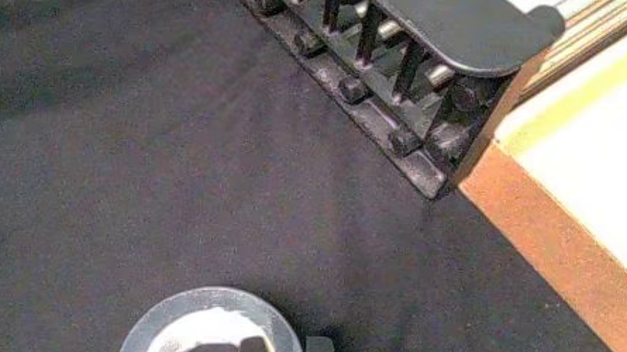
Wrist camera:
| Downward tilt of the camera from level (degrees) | 60 |
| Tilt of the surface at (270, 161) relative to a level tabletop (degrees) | 0 |
